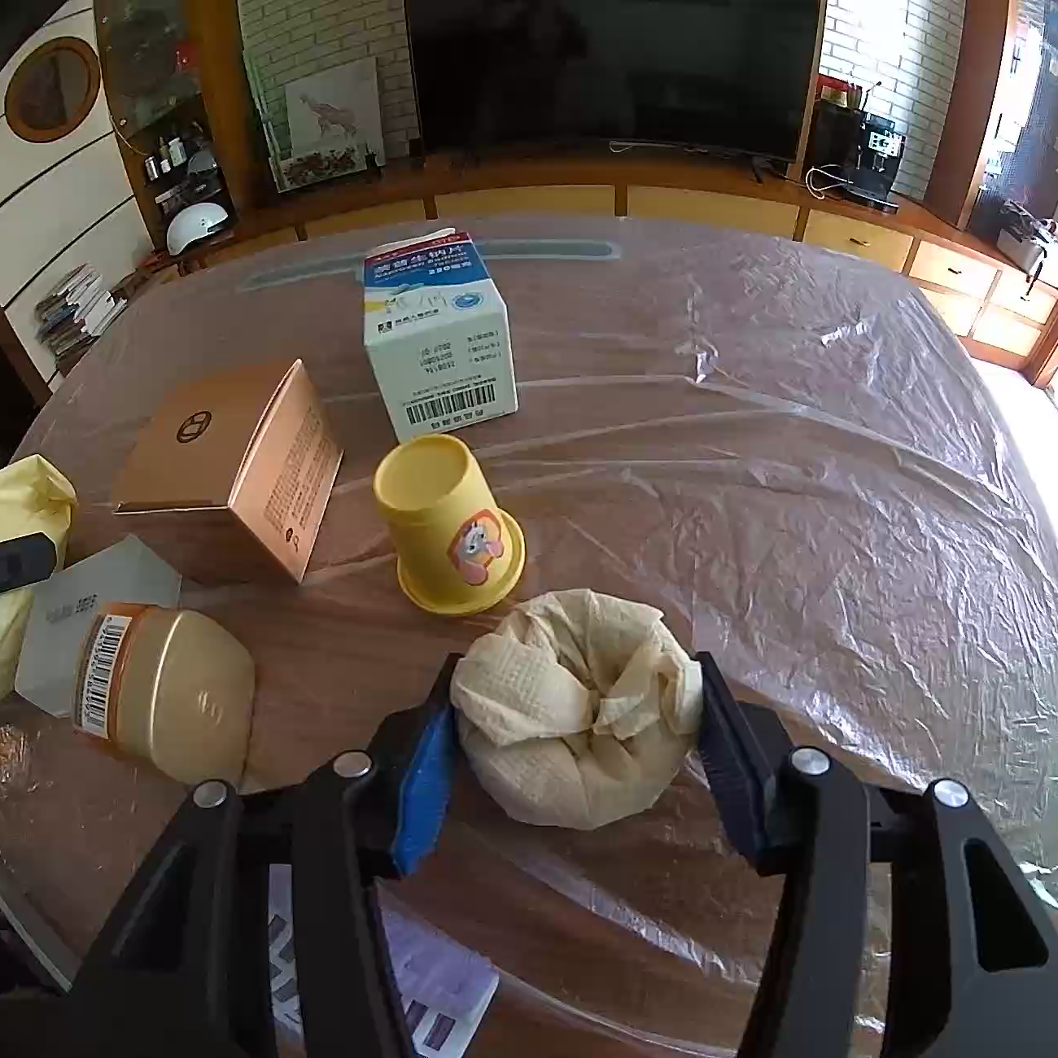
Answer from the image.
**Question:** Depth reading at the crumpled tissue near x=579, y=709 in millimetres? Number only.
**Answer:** 100

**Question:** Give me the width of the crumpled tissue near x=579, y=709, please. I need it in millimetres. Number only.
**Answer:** 53

